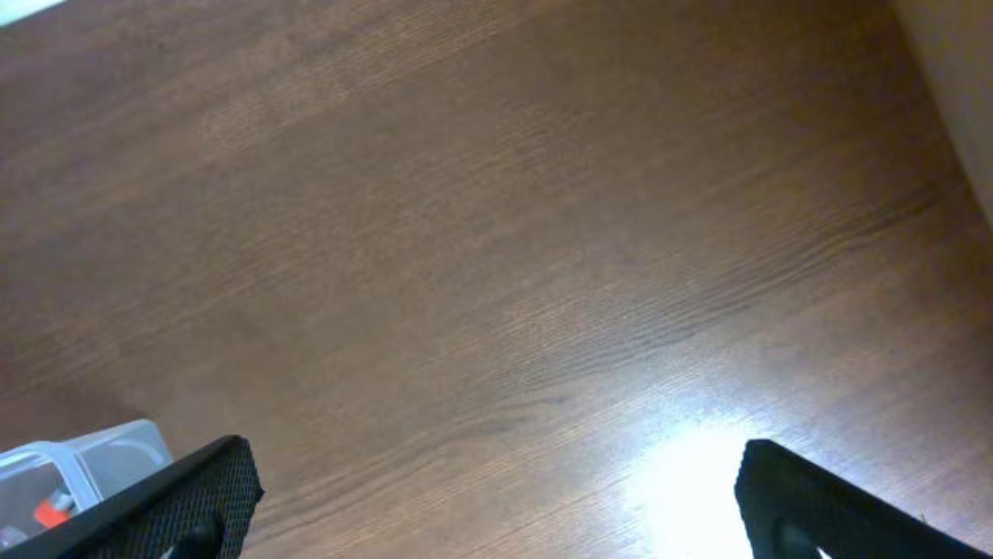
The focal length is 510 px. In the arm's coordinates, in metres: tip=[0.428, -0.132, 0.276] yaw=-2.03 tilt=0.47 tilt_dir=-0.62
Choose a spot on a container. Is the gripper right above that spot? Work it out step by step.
Container: at (87, 466)
Spot straight below the gripper: (462, 337)
Offset right in the picture ≈ -0.213 m
Offset up in the picture ≈ -0.067 m
Picture right, in the arm's axes = (cos(yaw), sin(yaw)) = (cos(-2.03), sin(-2.03)) = (-0.443, -0.896)
Picture up, in the arm's axes = (-sin(yaw), cos(yaw)) = (0.896, -0.443)
Move = offset right × picture right + offset up × picture up = -0.213 × (-0.443, -0.896) + (-0.067) × (0.896, -0.443) = (0.034, 0.221) m
Goal = tip + move = (0.428, -0.132) + (0.034, 0.221) = (0.462, 0.089) m
Length of the move = √(0.034² + 0.221²) = 0.224 m
Lined up (within 0.02 m)? 0.224 ≥ 0.02, so no
